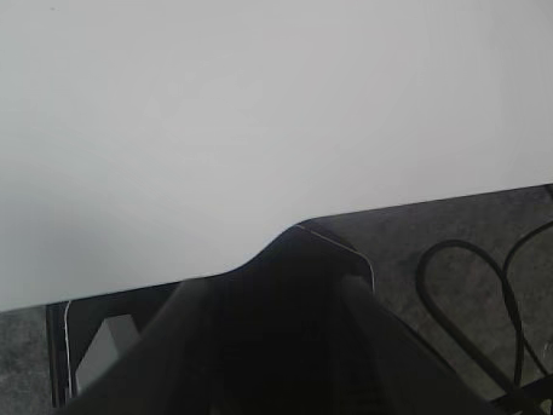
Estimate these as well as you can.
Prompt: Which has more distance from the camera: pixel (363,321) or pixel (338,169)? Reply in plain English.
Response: Of pixel (338,169) and pixel (363,321), the more remote from the camera is pixel (338,169).

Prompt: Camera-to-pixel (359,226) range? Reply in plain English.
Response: The distance from the camera to pixel (359,226) is 155.1 cm.

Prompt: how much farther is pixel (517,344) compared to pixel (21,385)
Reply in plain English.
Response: The extra depth of pixel (517,344) over pixel (21,385) is 54.2 cm.

